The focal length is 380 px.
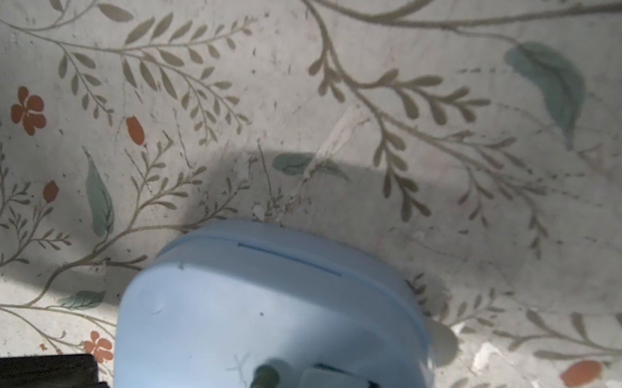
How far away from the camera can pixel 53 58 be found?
13.6 centimetres

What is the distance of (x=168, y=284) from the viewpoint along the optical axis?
97 millimetres

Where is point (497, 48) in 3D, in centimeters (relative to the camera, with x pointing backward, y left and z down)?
(-10.9, -4.7, -3.4)

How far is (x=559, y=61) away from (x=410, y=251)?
5.9 centimetres

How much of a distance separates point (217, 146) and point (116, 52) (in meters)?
0.046

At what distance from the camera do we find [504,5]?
0.107m

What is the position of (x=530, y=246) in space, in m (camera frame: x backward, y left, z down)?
(-0.115, -0.062, 0.015)

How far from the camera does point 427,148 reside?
0.116 meters

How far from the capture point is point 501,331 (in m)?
0.121

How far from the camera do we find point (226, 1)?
12.0 centimetres

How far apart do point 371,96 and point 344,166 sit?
20 mm

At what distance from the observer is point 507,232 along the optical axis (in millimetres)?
116

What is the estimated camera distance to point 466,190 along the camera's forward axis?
116 mm

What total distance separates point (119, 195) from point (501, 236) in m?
0.132

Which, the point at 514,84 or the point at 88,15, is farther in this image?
the point at 88,15

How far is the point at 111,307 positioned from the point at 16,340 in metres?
0.068

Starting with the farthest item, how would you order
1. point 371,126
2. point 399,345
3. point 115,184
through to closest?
point 115,184 > point 371,126 > point 399,345

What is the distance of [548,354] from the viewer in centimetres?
11.9

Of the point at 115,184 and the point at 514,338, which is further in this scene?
the point at 115,184

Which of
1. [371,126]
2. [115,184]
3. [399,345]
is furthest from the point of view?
[115,184]

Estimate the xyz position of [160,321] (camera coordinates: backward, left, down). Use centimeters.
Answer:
(-9.9, 4.2, 3.3)

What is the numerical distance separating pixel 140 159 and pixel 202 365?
0.247 ft

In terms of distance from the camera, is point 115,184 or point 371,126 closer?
point 371,126
